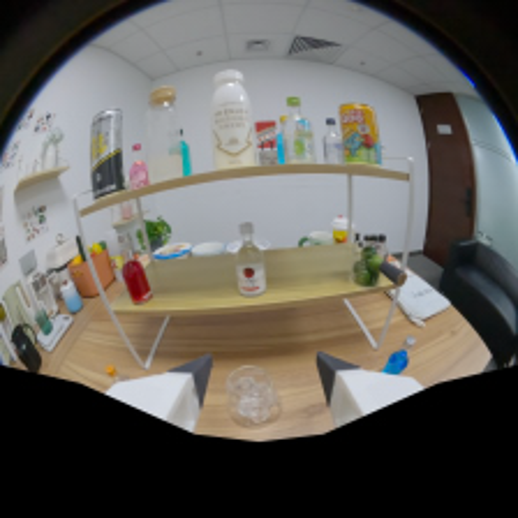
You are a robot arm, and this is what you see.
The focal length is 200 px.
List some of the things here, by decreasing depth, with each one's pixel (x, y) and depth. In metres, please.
yellow beverage can: [341, 237], 0.694 m
yellow beverage can: [116, 260], 0.666 m
two-tier wooden shelf: [301, 276], 0.323 m
pink bottle: [139, 176], 0.300 m
white bottle: [334, 153], 0.294 m
red liquid bottle: [135, 278], 0.262 m
white bottle: [248, 260], 0.257 m
clear glass cup: [253, 398], 0.215 m
glass jar with cork lid: [165, 160], 0.206 m
yellow beverage can: [361, 142], 0.197 m
white bottle: [232, 116], 0.189 m

